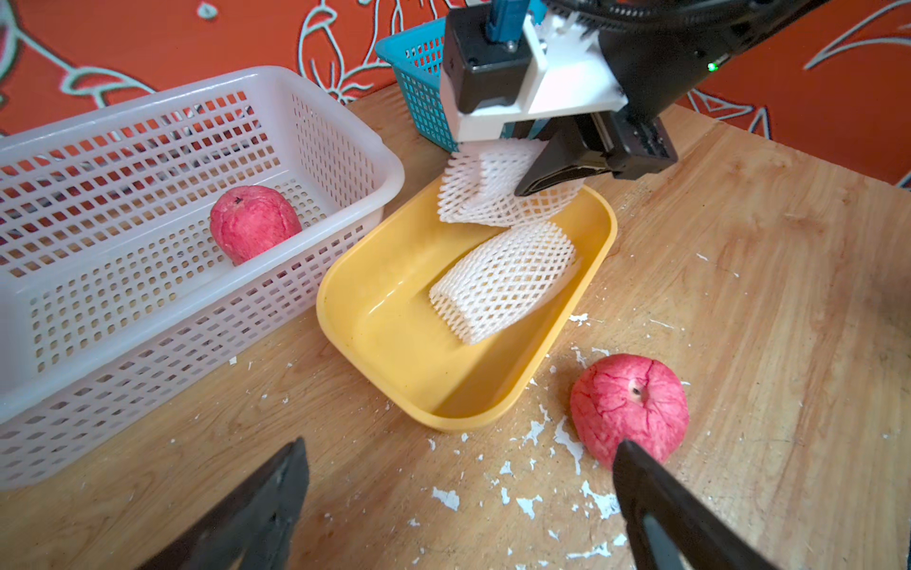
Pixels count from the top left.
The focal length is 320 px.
**Left/right offset of the yellow tray at x=394, y=346 with respect to the end effector?**
Left 2.2 inches

**Does the ray from the fingers go within 2 inches of the bare pinkish-red apple at x=628, y=409? (Y/N)**
N

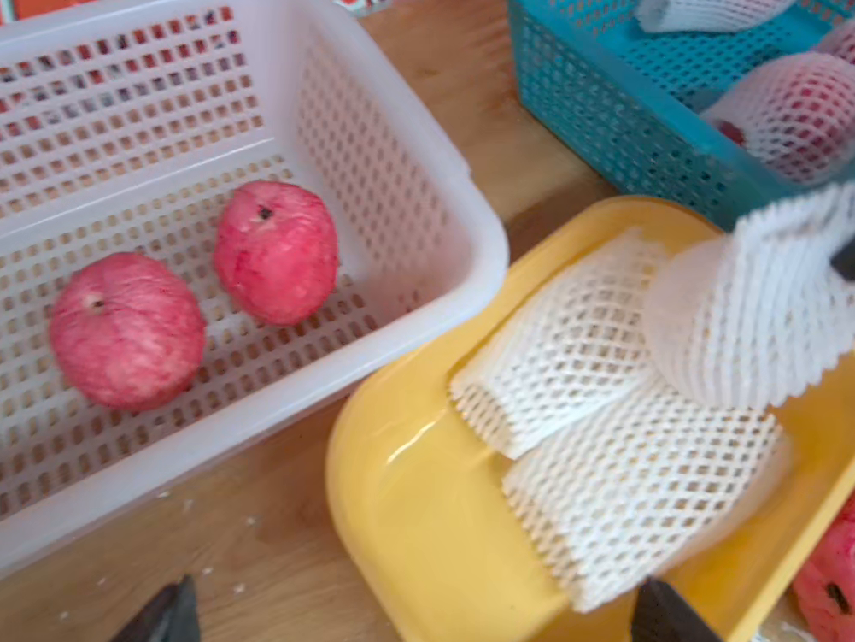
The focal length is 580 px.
**Left/right offset of the yellow tray at x=437, y=571 with respect to the end effector?**
Right 0.4 inches

